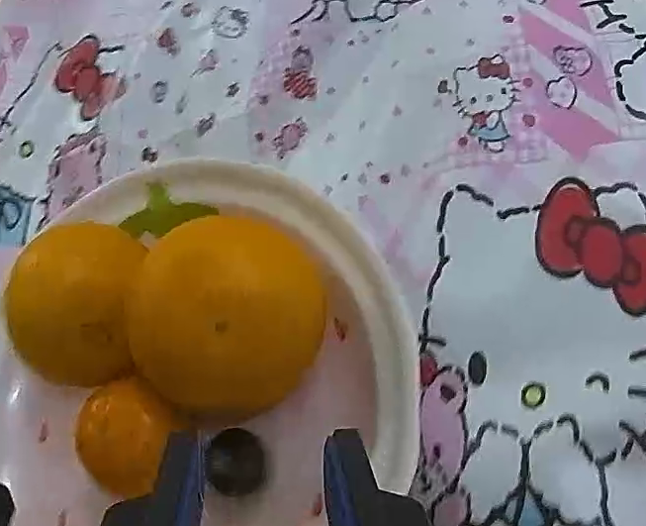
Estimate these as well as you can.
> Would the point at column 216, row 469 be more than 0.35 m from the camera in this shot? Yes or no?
no
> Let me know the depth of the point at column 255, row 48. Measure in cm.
Depth: 25.2 cm.
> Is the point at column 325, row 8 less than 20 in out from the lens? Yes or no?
yes
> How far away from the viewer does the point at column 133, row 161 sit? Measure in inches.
10.3 in.
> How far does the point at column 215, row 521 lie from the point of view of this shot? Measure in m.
Maybe 0.196 m.
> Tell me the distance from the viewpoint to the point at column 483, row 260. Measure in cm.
Approximately 18.3 cm.
